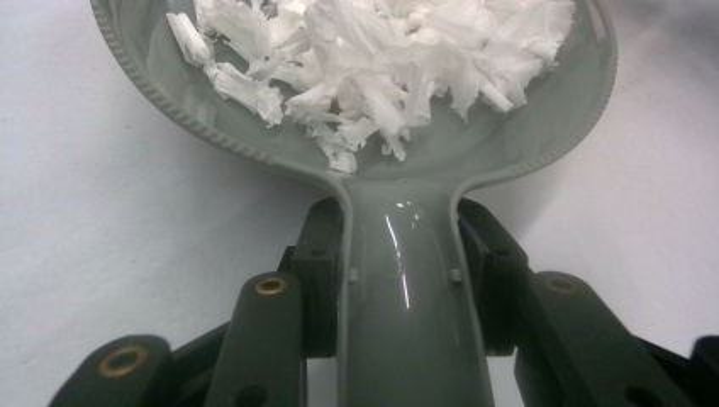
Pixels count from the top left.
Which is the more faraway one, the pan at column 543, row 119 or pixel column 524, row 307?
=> pan at column 543, row 119
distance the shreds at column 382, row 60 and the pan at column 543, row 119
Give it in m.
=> 0.062
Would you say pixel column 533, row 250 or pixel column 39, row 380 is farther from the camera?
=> pixel column 533, row 250
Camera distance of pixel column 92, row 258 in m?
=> 0.126
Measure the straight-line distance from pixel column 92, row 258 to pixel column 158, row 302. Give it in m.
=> 0.028
